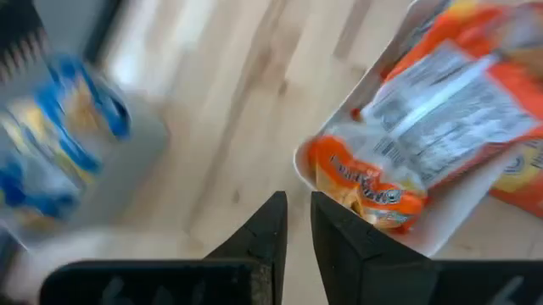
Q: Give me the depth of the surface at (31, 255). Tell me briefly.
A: The estimated depth of the surface at (31, 255) from the camera is 39.1 centimetres.
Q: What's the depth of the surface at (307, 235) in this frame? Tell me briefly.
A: The camera sees the surface at (307, 235) at a depth of 30.8 centimetres.
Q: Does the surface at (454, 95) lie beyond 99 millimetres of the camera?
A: yes
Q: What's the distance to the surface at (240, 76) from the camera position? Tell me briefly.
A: The distance between the lens and the surface at (240, 76) is 34.8 centimetres.
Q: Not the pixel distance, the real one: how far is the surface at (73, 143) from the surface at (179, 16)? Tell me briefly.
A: Taking depth into account, the surface at (73, 143) and the surface at (179, 16) are 22.0 centimetres apart.
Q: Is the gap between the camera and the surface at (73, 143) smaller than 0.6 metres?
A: yes
